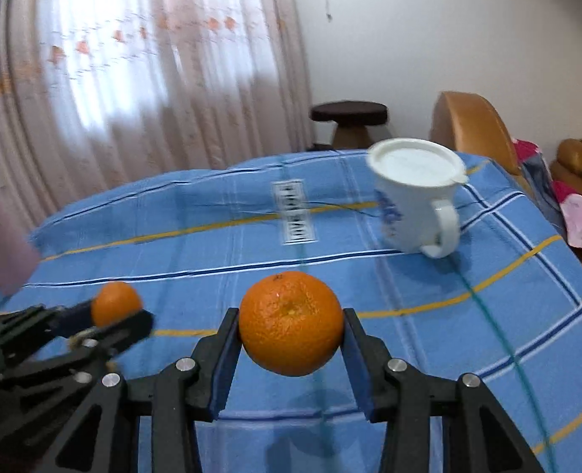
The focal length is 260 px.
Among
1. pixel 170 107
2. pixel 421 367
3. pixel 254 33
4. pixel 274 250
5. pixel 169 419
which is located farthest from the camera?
pixel 254 33

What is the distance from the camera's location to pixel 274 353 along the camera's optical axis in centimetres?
9.0

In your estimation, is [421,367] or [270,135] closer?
[421,367]

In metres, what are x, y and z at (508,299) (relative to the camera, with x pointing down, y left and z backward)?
(0.053, -0.193, -0.164)

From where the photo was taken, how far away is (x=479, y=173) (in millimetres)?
268

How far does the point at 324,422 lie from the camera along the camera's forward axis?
140 millimetres

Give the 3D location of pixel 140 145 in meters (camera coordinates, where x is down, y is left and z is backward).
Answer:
(-0.464, 0.756, -1.089)

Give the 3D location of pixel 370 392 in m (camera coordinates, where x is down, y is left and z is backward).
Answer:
(0.046, -0.024, -0.064)

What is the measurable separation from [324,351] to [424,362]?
126 mm

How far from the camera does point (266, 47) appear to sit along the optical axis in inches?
63.08

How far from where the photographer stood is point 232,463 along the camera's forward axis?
121 mm

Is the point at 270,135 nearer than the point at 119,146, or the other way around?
the point at 119,146

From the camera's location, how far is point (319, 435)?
0.436 ft

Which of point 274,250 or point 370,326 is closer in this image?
point 370,326

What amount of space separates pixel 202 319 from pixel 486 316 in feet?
0.857

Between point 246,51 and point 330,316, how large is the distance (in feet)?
6.554

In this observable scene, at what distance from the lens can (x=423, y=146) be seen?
250 mm

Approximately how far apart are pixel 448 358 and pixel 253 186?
297 mm

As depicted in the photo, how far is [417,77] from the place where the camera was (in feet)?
5.596

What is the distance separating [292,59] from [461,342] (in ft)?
7.738

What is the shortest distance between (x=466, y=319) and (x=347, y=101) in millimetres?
2297

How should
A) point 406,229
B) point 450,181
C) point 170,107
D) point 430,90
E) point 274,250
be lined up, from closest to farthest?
1. point 450,181
2. point 406,229
3. point 274,250
4. point 170,107
5. point 430,90

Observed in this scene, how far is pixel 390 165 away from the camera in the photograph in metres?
0.231
